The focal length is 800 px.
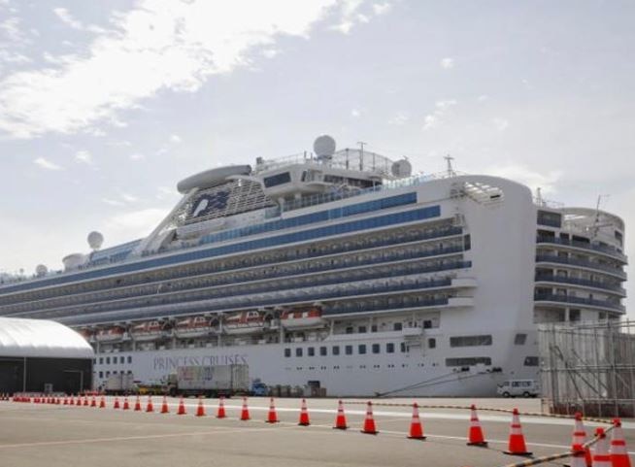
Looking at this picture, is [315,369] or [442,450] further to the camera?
[315,369]

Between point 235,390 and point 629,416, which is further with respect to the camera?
point 235,390

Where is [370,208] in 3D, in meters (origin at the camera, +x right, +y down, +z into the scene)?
(4.04, -1.93, 61.09)

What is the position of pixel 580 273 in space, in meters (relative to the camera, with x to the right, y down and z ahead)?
(19.07, 2.89, 58.12)

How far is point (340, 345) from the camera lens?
60062mm

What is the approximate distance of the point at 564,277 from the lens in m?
56.1

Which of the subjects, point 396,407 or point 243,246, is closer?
point 396,407

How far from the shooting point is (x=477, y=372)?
171 feet

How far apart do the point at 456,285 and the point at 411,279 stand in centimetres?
473

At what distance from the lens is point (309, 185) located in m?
68.5

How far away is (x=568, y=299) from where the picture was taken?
5562 centimetres

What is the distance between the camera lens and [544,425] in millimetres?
22109

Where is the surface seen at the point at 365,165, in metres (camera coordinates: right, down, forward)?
(4.39, -6.20, 73.06)

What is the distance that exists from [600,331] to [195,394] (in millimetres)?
36920

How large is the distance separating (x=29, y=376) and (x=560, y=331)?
47282 millimetres

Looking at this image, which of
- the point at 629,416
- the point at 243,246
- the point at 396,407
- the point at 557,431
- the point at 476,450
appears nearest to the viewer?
the point at 476,450

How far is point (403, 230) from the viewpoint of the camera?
59000 millimetres

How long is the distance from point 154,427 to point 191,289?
5589cm

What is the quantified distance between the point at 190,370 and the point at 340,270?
13795mm

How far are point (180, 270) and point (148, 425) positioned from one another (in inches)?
2260

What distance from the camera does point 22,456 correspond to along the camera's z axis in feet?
46.8

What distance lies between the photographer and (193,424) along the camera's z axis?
2319cm

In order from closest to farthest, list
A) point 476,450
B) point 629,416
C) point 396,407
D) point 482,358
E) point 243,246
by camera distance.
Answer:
point 476,450
point 629,416
point 396,407
point 482,358
point 243,246
